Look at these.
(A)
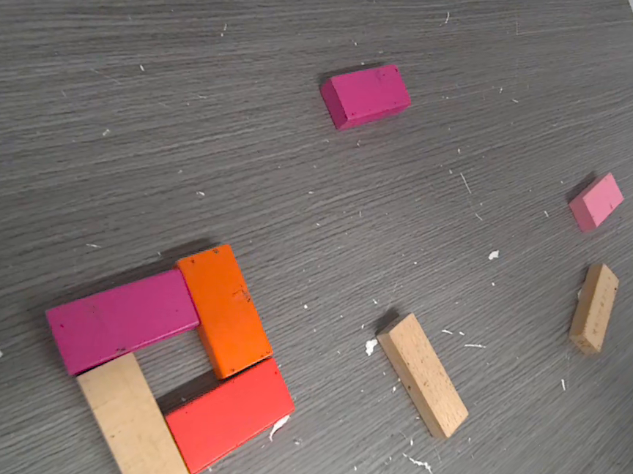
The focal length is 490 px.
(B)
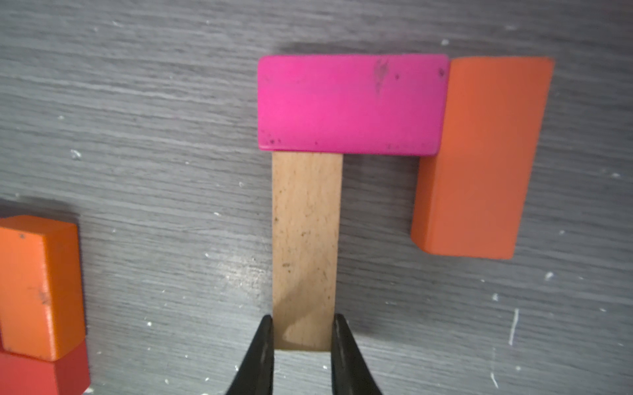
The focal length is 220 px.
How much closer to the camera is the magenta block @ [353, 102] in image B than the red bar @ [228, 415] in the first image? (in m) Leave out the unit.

0.172

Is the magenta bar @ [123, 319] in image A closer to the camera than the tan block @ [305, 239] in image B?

No

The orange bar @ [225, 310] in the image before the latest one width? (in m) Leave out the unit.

0.028

